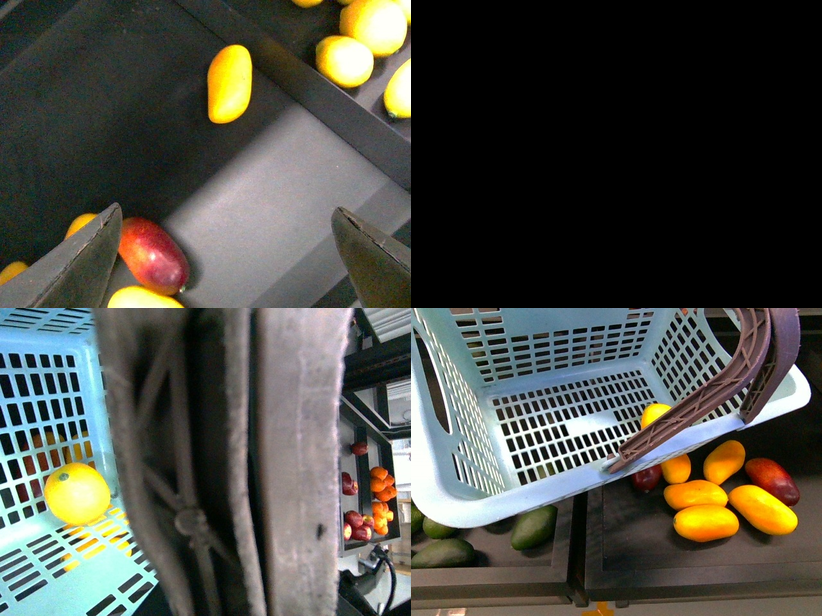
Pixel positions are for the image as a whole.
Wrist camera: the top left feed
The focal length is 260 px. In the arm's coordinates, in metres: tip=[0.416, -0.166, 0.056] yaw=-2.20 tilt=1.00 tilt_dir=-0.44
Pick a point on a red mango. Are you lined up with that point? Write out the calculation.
Red mango: pixel (153, 255)
Spot straight below the gripper: (264, 259)
Gap right in the picture ~ -0.124 m
Gap up in the picture ~ 0.000 m
Picture right, in the arm's axes = (cos(yaw), sin(yaw)) = (cos(-2.20), sin(-2.20)) = (-0.589, -0.808)
Picture up, in the arm's axes = (-sin(yaw), cos(yaw)) = (0.808, -0.589)
Move = gap right * picture right + gap up * picture up = -0.124 * (-0.589, -0.808) + 0.000 * (0.808, -0.589) = (0.073, 0.100) m
New position = tip + move = (0.416, -0.166) + (0.073, 0.100) = (0.489, -0.066) m
Distance to move = sqrt(0.073**2 + 0.100**2) = 0.124 m
Lined up (within 0.02 m)? 0.124 >= 0.02, so no
